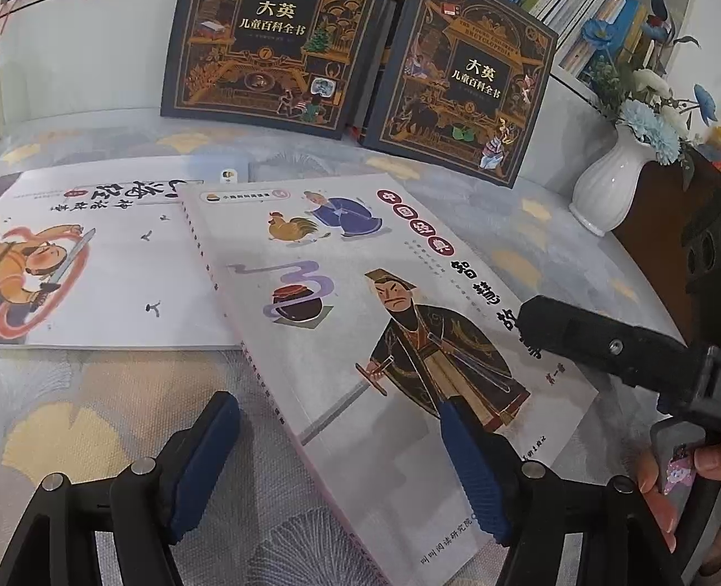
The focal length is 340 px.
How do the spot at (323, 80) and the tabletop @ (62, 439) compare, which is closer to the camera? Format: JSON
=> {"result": "tabletop @ (62, 439)"}
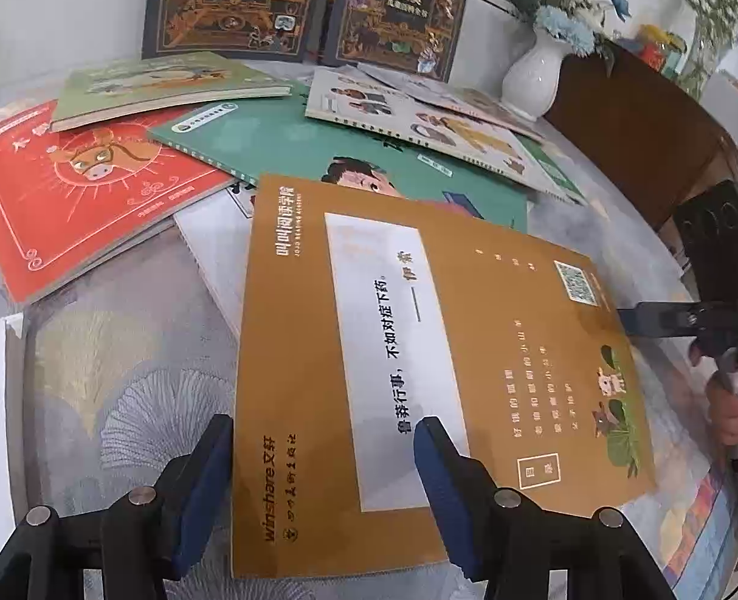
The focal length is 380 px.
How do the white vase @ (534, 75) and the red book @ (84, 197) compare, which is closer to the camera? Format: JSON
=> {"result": "red book"}
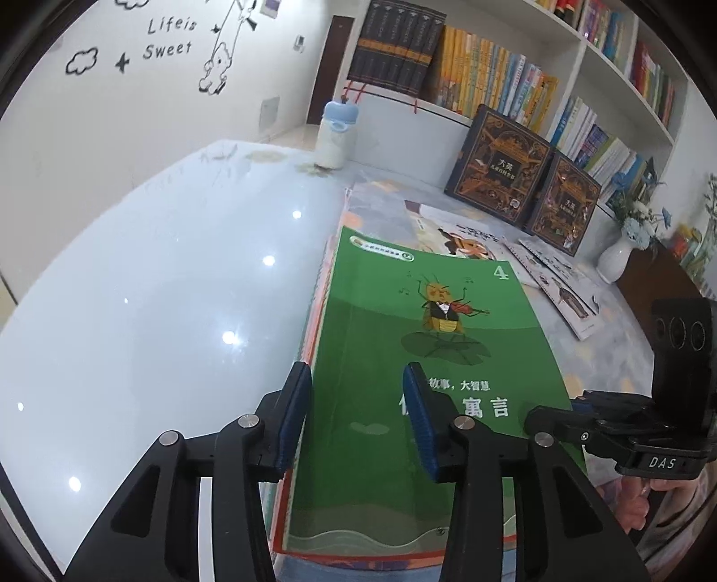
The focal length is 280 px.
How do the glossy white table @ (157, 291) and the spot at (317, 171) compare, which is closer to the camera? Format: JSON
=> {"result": "glossy white table @ (157, 291)"}
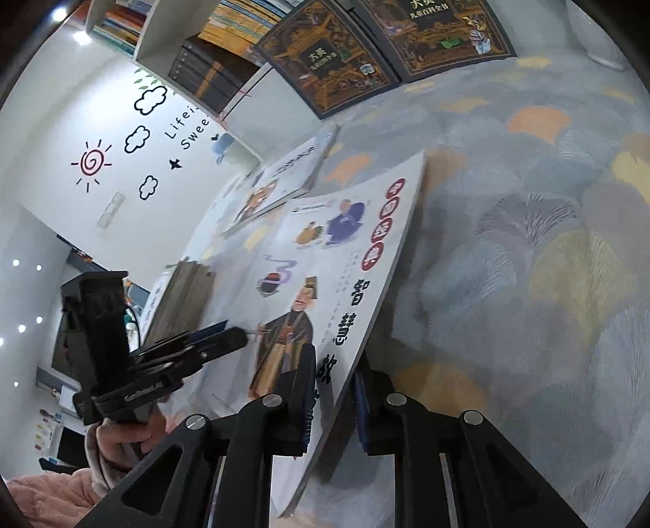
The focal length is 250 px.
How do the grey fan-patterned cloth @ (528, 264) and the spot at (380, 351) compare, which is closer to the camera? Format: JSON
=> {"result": "grey fan-patterned cloth @ (528, 264)"}
